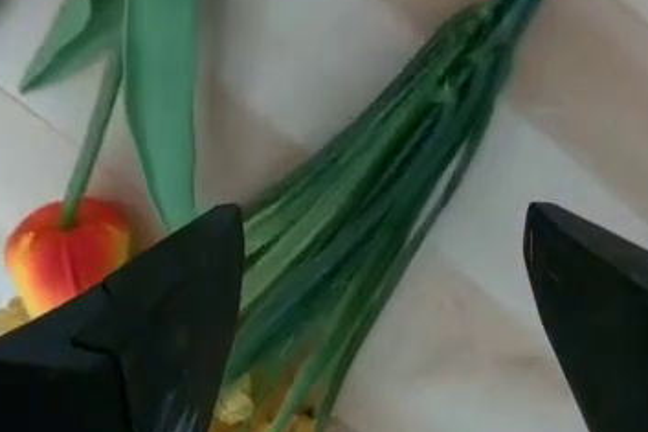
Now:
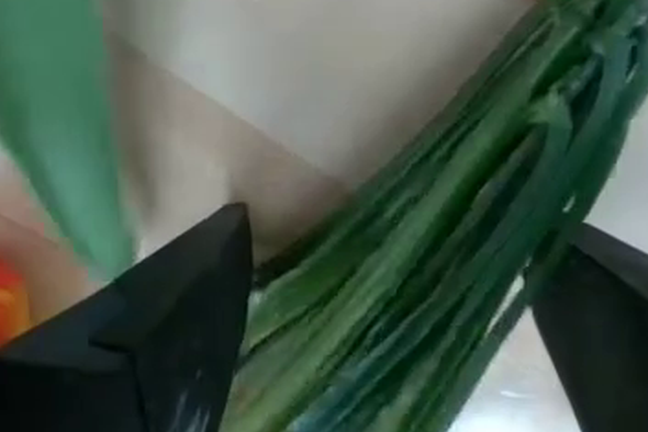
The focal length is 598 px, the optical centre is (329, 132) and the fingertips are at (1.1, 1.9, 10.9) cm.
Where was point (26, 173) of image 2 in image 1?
[141, 160]
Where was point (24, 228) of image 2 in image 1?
[137, 190]
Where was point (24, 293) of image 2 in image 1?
[127, 230]
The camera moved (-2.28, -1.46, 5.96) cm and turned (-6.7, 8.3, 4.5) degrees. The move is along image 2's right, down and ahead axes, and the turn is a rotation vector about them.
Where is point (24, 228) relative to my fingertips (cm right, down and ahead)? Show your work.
In image 1: (137, 190)
Lens distortion: small
With the camera's turn undone = (137, 190) rotated by (6.7, -8.3, -4.5) degrees = (40, 140)
Disparity in y = 140 - 228 = -88 px
Pixels from centre = 140 - 132 = 8 px
Depth = (focal length × move down - pixels from centre × move ahead) / disparity = (598 × (-1.46) - 8 × 5.96) / (-88) = (-873.08 - 47.68) / (-88) = -920.76 / (-88) = 10.5 cm
Right of the camera = (x - centre x) × depth / focal length = (24 - 329) × 10.5 / 598 = -5.4 cm
Down from the camera = (y - centre y) × depth / focal length = (228 - 132) × 10.5 / 598 = 1.7 cm
Offset = (right, down, depth) - fingertips = (-5.4, 1.7, 10.5) - (1.1, 1.9, 10.9) = (-6.5, -0.2, -0.4) cm
Is that point where the fingertips would close? no
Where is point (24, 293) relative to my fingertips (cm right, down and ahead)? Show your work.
In image 1: (127, 230)
Lens distortion: small
With the camera's turn undone = (127, 230) rotated by (6.7, -8.3, -4.5) degrees = (35, 183)
Disparity in y = 183 - 293 = -110 px
Pixels from centre = 183 - 132 = 51 px
Depth = (focal length × move down - pixels from centre × move ahead) / disparity = (598 × (-1.46) - 51 × 5.96) / (-110) = (-873.08 - 303.96) / (-110) = -1177.04 / (-110) = 10.7 cm
Right of the camera = (x - centre x) × depth / focal length = (24 - 329) × 10.7 / 598 = -5.5 cm
Down from the camera = (y - centre y) × depth / focal length = (293 - 132) × 10.7 / 598 = 2.9 cm
Offset = (right, down, depth) - fingertips = (-5.5, 2.9, 10.7) - (1.1, 1.9, 10.9) = (-6.6, 1.0, -0.2) cm
Is that point where the fingertips would close? no
